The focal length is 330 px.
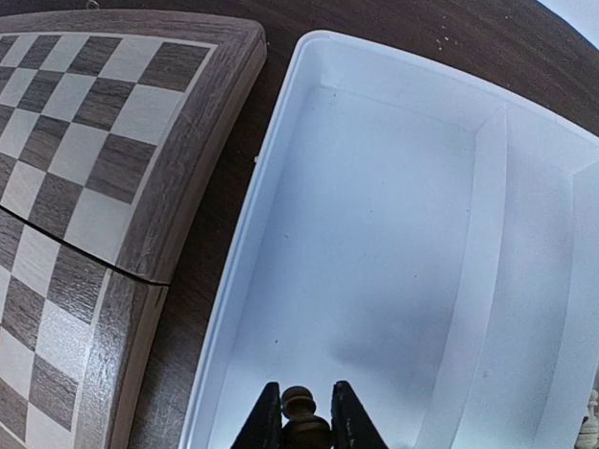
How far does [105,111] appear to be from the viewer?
0.141 meters

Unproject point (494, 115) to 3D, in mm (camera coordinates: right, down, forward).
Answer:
(101, -56, 141)

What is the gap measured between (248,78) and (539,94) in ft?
0.654

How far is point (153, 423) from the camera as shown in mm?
134

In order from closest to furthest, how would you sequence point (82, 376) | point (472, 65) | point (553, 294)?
point (82, 376), point (553, 294), point (472, 65)

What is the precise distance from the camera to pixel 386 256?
5.89 inches

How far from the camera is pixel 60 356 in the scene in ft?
0.380

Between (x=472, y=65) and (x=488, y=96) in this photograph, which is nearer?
(x=488, y=96)

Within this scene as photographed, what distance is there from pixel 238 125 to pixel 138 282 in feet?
0.310

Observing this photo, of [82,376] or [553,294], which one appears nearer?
[82,376]

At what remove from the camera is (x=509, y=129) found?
5.83 inches

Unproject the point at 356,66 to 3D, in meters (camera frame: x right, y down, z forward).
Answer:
(0.028, -0.076, 0.144)

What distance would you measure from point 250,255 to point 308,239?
0.107ft

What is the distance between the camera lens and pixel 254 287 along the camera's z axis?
0.480ft

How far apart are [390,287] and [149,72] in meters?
0.163

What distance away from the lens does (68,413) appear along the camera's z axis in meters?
0.110

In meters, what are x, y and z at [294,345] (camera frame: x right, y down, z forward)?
(-0.002, 0.055, 0.141)

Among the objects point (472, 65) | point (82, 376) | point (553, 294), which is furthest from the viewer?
point (472, 65)

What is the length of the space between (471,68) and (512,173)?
7.6 centimetres

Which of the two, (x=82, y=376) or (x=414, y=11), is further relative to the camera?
(x=414, y=11)

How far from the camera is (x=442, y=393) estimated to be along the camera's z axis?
129mm

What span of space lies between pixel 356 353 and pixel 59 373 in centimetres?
14.2

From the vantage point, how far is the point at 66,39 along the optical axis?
15.5 cm
